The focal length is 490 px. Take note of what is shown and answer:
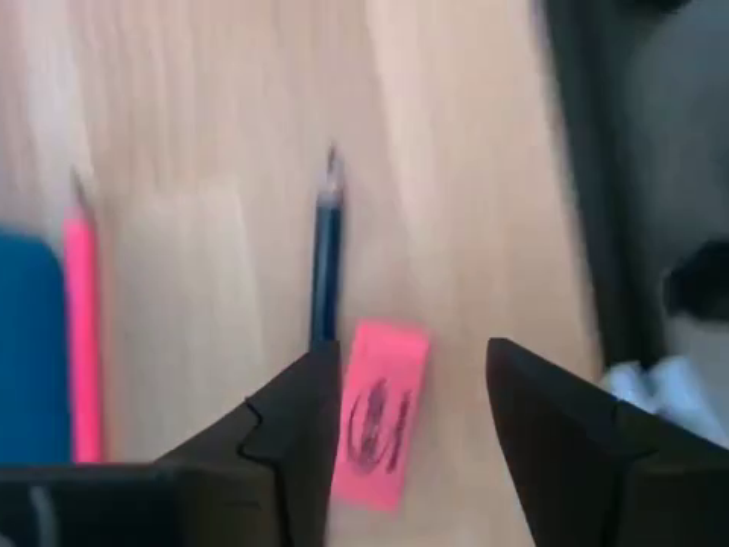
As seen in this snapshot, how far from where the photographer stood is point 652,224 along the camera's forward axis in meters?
0.131

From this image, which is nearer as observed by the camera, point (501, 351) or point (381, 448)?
point (501, 351)

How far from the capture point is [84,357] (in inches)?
6.06

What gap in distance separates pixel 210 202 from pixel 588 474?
125 millimetres

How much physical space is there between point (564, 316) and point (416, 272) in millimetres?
42

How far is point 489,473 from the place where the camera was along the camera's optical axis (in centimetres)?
13.9

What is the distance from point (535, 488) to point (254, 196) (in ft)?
0.355

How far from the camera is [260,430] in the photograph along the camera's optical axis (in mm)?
65

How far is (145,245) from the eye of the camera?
6.07 inches

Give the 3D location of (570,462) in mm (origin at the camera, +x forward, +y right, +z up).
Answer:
(70, 30, -27)

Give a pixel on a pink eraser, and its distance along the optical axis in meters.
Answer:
(380, 414), 0.142 meters

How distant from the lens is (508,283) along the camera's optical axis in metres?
0.137

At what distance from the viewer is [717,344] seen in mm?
129

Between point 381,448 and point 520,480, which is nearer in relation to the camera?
point 520,480

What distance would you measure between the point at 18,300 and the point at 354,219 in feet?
0.324

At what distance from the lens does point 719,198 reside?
12.8 centimetres

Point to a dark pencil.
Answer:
[324, 260]

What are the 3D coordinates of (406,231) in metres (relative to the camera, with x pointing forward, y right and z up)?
(0.141, 0.012, 0.012)

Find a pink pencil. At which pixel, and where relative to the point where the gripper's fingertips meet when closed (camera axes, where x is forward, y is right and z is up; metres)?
[79,350], offset (0.045, -0.101, -0.004)

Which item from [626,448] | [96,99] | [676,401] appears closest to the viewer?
[626,448]
